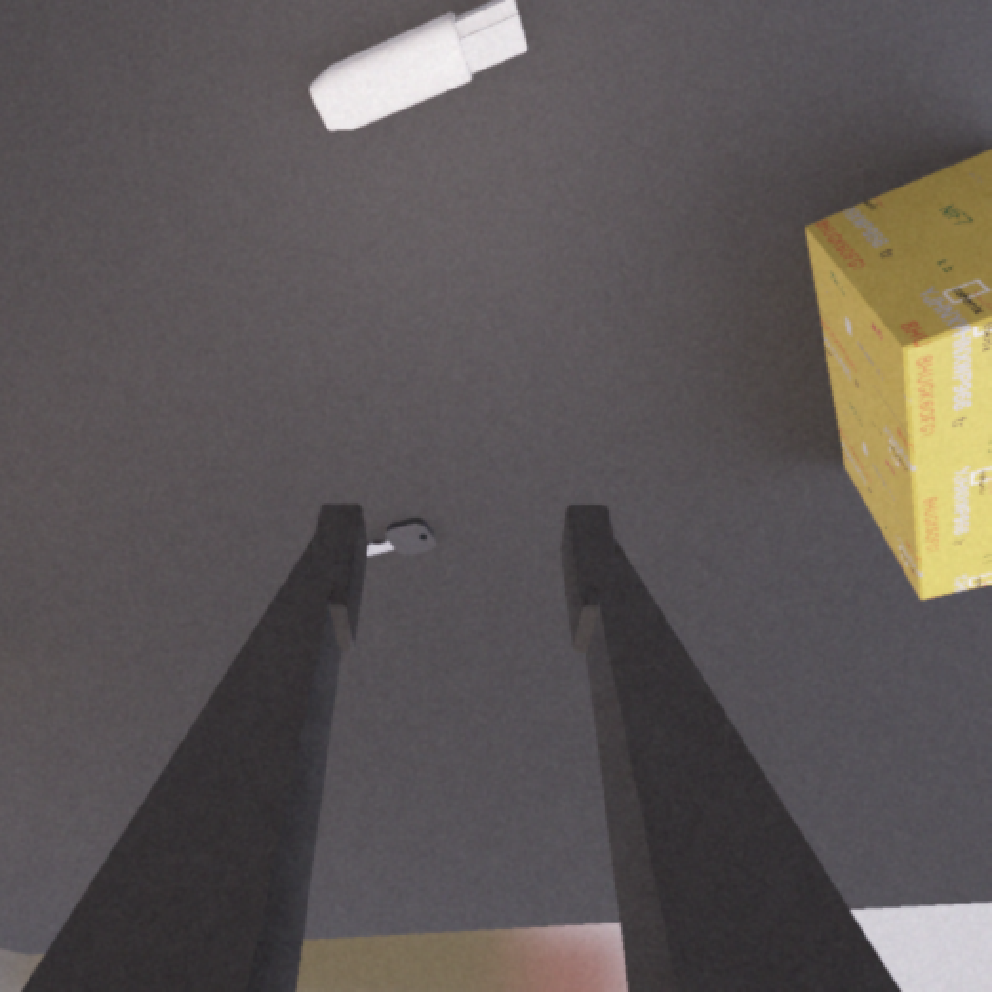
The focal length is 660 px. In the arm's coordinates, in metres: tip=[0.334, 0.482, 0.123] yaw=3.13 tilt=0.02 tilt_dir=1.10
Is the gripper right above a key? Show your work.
Key: at (404, 537)
Going straight down, the gripper lands at: (469, 232)
Error right in the image ≈ -0.029 m
Error up in the image ≈ -0.148 m
Image right, in the arm's axes = (cos(yaw), sin(yaw)) = (cos(3.13), sin(3.13)) = (-1.000, 0.012)
Image up, in the arm's axes = (-sin(yaw), cos(yaw)) = (-0.012, -1.000)
Move = error right × image right + error up × image up = -0.029 × (-1.000, 0.012) + (-0.148) × (-0.012, -1.000) = (0.031, 0.148) m
Goal = tip + move = (0.334, 0.482) + (0.031, 0.148) = (0.365, 0.630) m
Distance to move = √(0.031² + 0.148²) = 0.151 m
Lined up (within 0.02 m)? 0.151 ≥ 0.02, so no
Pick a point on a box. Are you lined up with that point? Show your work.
Box: at (916, 366)
Going straight down, the gripper lands at: (469, 232)
Error right in the image ≈ 0.109 m
Error up in the image ≈ -0.002 m
Image right, in the arm's axes = (cos(yaw), sin(yaw)) = (cos(3.13), sin(3.13)) = (-1.000, 0.012)
Image up, in the arm's axes = (-sin(yaw), cos(yaw)) = (-0.012, -1.000)
Move = error right × image right + error up × image up = 0.109 × (-1.000, 0.012) + (-0.002) × (-0.012, -1.000) = (-0.109, 0.003) m
Goal = tip + move = (0.334, 0.482) + (-0.109, 0.003) = (0.225, 0.485) m
Distance to move = √((-0.109)² + 0.003²) = 0.109 m
Lined up (within 0.02 m)? 0.109 ≥ 0.02, so no
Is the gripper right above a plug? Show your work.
Plug: at (417, 63)
Going straight down, the gripper lands at: (469, 232)
Error right in the image ≈ -0.013 m
Error up in the image ≈ 0.050 m
Image right, in the arm's axes = (cos(yaw), sin(yaw)) = (cos(3.13), sin(3.13)) = (-1.000, 0.012)
Image up, in the arm's axes = (-sin(yaw), cos(yaw)) = (-0.012, -1.000)
Move = error right × image right + error up × image up = -0.013 × (-1.000, 0.012) + 0.050 × (-0.012, -1.000) = (0.012, -0.050) m
Goal = tip + move = (0.334, 0.482) + (0.012, -0.050) = (0.346, 0.432) m
Distance to move = √(0.012² + (-0.050)²) = 0.051 m
Lined up (within 0.02 m)? 0.051 ≥ 0.02, so no
